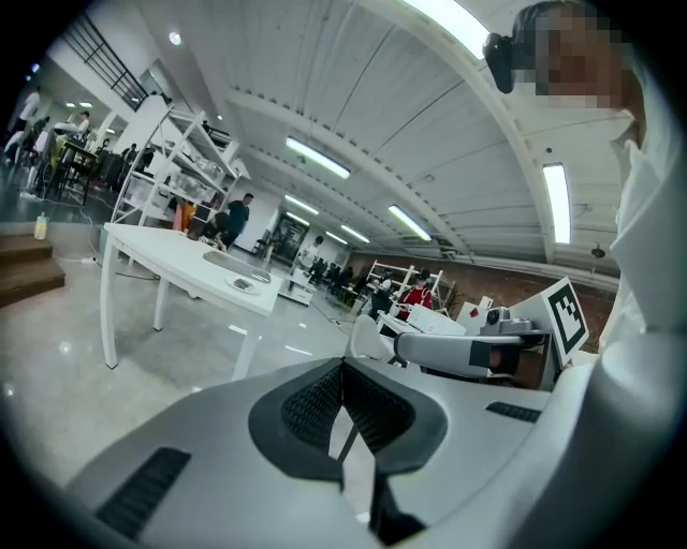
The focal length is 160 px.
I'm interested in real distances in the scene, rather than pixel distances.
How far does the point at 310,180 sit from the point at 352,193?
1175 mm

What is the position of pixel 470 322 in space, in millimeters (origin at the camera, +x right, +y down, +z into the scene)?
(2199, 807, 2255)

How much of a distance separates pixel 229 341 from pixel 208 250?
3.038 ft

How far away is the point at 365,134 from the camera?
75.11 inches

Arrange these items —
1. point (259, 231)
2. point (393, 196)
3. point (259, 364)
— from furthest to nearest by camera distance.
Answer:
point (259, 231), point (393, 196), point (259, 364)

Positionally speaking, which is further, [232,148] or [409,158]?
[232,148]

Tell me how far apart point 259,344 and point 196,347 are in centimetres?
59.3

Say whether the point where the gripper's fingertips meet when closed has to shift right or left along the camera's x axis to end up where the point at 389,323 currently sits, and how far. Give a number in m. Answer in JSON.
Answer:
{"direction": "right", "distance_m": 0.462}

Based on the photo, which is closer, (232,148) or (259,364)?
(259,364)

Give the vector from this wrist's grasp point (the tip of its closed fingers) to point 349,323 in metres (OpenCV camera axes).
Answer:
(0.193, 1.061, 3.499)

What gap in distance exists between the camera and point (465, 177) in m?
1.753

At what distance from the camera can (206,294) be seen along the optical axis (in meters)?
0.442

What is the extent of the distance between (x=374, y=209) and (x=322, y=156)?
7.301 feet

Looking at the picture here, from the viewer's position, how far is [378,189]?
3.170m

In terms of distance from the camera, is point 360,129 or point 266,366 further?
point 360,129

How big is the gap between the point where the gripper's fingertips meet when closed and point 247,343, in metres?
0.578

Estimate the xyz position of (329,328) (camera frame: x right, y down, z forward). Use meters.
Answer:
(-0.203, 0.951, 2.759)

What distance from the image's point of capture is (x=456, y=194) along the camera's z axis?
214.9 centimetres

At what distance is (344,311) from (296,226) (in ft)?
10.271

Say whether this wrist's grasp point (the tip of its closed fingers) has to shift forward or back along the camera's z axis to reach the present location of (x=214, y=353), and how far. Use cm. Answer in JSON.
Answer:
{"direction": "forward", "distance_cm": 91.4}

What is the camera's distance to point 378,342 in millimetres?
1067

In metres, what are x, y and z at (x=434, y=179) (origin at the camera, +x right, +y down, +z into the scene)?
(1.434, -1.462, 2.076)

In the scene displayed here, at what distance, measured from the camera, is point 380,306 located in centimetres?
322.2

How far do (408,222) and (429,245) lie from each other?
1.311 meters

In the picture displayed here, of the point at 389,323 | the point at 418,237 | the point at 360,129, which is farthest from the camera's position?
the point at 418,237

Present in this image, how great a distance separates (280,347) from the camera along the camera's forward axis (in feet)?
5.132

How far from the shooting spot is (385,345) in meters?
1.107
